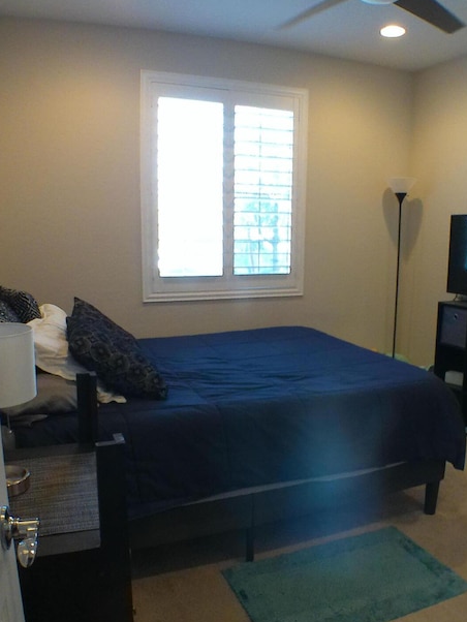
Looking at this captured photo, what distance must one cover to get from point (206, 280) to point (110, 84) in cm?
156

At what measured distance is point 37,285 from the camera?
3.86m

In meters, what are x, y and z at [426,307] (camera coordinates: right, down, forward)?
(1.74, -0.03, 4.67)

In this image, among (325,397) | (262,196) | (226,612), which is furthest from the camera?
(262,196)

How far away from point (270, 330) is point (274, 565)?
2064mm

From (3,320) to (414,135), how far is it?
3907 millimetres

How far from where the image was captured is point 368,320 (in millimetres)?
4835

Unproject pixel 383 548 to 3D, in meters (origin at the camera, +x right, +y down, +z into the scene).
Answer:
(0.71, 1.12, 2.44)

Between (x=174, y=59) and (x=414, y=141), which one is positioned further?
(x=414, y=141)

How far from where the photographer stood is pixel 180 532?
2.21 meters

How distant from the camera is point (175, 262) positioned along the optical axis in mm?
4147

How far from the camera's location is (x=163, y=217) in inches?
160

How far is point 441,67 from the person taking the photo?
14.4 feet

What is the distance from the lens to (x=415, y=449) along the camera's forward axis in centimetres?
257

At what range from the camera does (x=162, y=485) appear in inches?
83.6

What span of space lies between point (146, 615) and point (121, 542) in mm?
861

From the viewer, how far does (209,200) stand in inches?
163

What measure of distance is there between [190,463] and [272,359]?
1.17m

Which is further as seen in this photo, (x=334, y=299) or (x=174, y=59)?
(x=334, y=299)

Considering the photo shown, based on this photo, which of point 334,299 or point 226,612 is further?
point 334,299

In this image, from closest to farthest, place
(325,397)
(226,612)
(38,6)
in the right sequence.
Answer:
(226,612) → (325,397) → (38,6)

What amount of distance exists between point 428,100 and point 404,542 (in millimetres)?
3723

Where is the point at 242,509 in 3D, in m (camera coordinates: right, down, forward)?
(0.04, 0.86, 2.28)
